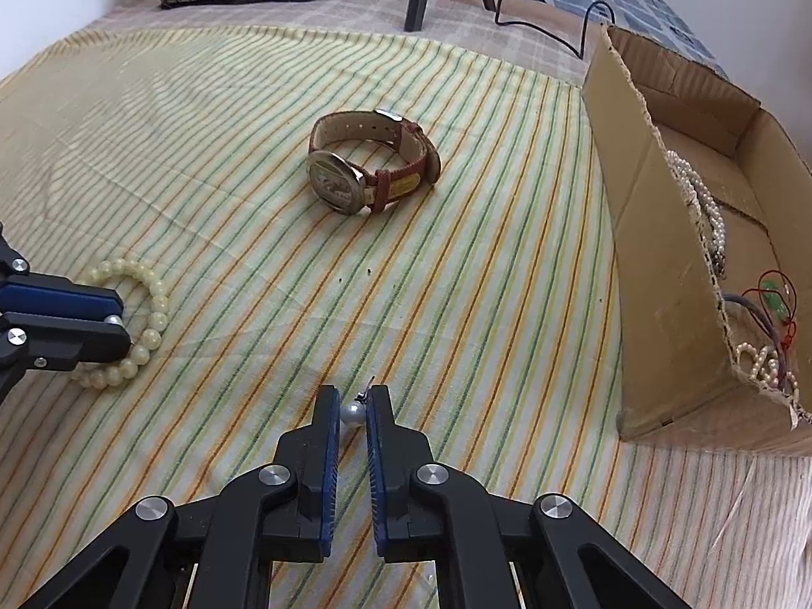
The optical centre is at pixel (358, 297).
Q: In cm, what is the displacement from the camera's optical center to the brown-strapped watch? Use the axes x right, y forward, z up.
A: (-0.5, 16.5, 4.7)
